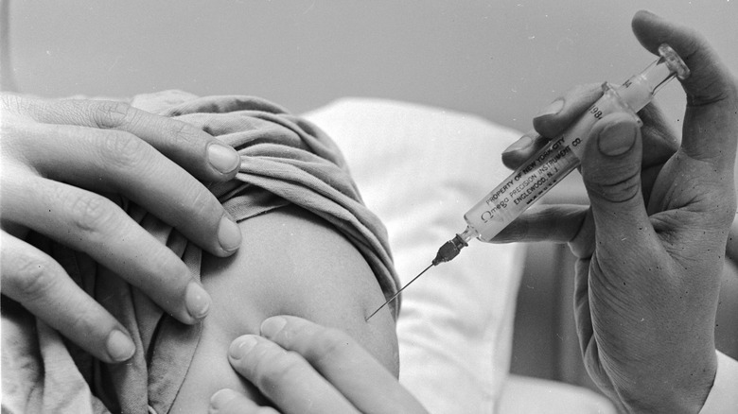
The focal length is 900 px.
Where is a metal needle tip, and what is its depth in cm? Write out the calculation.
Location: (397, 293)
Edge pixels: (365, 320), (432, 264)
Size in pixels = sqrt((432 - 365)^2 + (320 - 264)^2) = 87 px
Real size: about 3.0 cm
Distance from the camera = focal length * real size / size in pixels = 900 * 3.0 / 87 = 31.0 cm
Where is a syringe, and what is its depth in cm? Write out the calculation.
Location: (556, 158)
Edge pixels: (366, 319), (678, 56)
Size in pixels = sqrt((678 - 366)^2 + (319 - 56)^2) = 408 px
Real size: about 13.8 cm
Distance from the camera = focal length * real size / size in pixels = 900 * 13.8 / 408 = 30.4 cm
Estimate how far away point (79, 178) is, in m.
0.270
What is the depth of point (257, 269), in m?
0.287
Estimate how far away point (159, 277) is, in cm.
26.6
